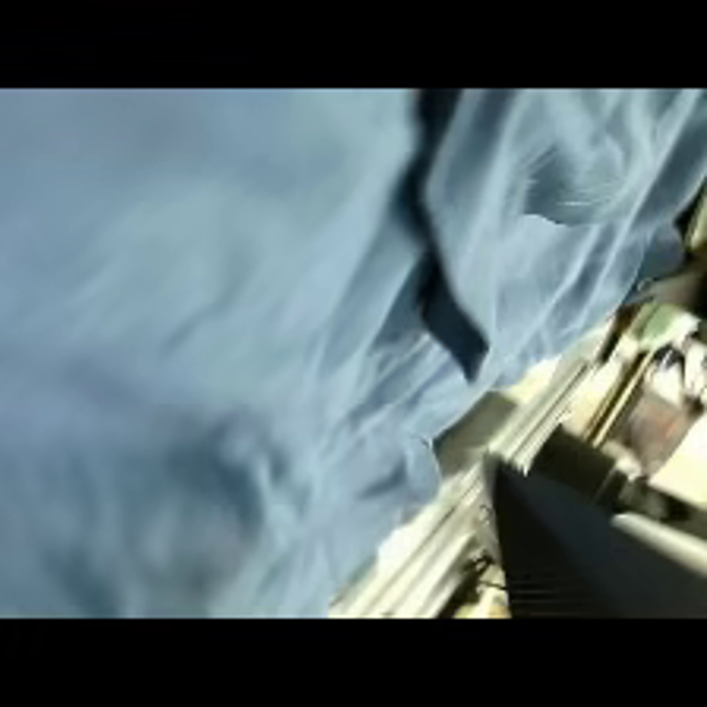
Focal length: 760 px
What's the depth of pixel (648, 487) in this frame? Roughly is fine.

78 centimetres

